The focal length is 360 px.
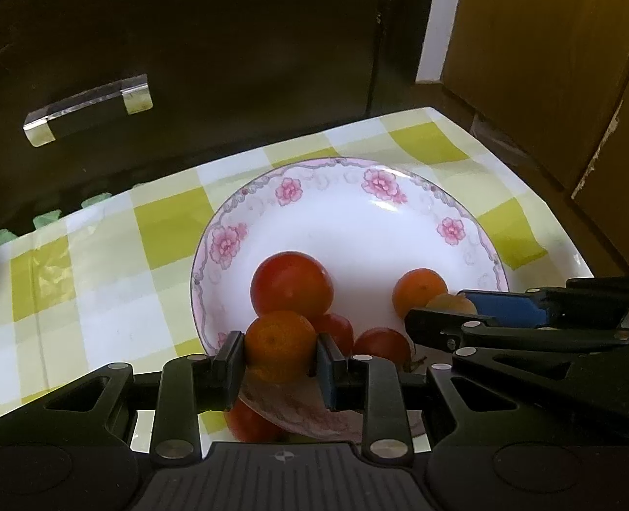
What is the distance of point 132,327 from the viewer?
20.1 centimetres

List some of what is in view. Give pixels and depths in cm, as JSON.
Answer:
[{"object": "dimpled round orange tangerine", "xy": [280, 345], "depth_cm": 13.9}]

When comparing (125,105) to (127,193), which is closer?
(125,105)

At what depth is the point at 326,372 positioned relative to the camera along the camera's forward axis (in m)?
0.117

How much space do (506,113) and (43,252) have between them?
0.844 metres

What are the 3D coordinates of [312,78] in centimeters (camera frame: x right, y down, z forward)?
(0.0, -14.1, 26.6)

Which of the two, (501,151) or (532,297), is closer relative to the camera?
(532,297)

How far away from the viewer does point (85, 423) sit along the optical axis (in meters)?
0.059

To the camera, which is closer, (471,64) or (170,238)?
(170,238)

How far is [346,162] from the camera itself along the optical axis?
0.249m

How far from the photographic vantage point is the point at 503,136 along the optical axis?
2.354 feet

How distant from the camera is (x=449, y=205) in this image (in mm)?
236

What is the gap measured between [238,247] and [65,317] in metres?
0.126

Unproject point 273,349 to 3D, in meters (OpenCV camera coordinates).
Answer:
(-0.016, 0.037, 0.139)

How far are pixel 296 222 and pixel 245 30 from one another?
0.140 meters

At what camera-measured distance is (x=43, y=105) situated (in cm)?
17.9

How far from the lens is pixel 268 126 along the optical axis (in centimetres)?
28.6

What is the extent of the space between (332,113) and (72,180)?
22.5 centimetres
